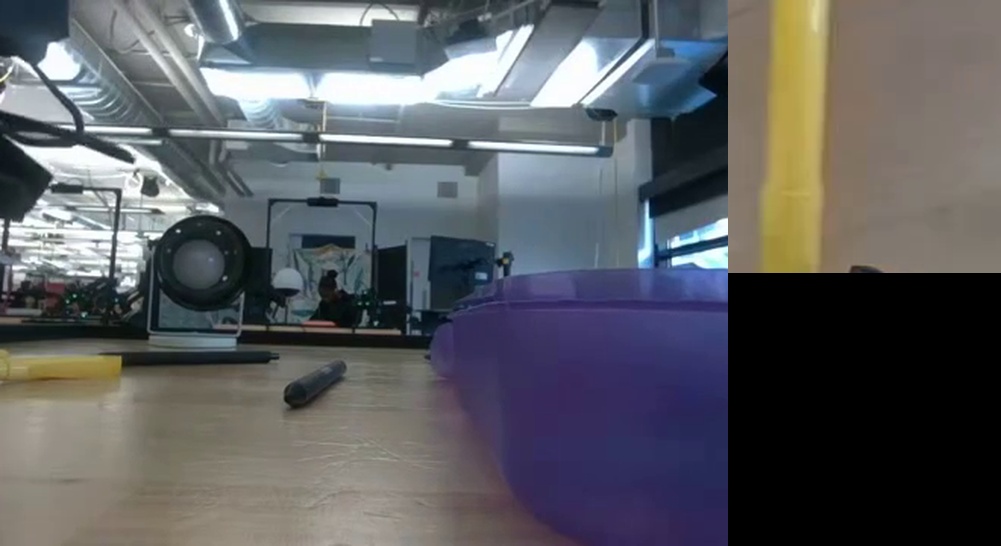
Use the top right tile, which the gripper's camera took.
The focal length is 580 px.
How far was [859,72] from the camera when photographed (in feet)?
0.380

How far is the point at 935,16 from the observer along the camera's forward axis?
0.115 meters

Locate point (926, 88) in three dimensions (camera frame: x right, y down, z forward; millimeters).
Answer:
(11, -9, 118)

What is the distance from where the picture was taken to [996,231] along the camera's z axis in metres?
0.127

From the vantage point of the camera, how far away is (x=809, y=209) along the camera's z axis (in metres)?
0.114

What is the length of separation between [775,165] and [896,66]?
29 millimetres

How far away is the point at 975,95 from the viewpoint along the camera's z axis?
0.391ft

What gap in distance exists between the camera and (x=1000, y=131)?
121 millimetres

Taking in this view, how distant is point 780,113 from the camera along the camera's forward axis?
109mm

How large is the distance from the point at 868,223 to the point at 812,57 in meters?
0.038

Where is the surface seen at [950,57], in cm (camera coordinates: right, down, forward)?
(1.5, -1.4, 11.7)

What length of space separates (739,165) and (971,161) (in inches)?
1.79

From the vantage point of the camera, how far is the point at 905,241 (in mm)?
126

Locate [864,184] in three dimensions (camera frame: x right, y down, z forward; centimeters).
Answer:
(0.0, 1.0, 12.2)

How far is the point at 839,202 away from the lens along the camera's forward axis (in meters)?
0.122
